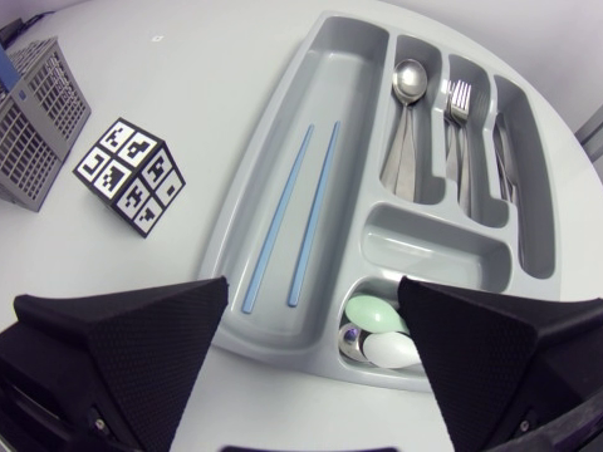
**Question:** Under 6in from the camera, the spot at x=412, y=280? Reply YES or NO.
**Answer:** YES

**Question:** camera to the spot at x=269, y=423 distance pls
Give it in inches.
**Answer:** Around 6.5in.

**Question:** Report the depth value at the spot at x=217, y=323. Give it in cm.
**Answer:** Looks like 9.8cm.

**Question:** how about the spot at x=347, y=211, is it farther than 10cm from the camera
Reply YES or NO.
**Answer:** YES

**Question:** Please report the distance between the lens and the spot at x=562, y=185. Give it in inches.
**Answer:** I'd say 10.7in.

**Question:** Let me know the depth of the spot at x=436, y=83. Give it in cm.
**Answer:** That's 25.6cm.

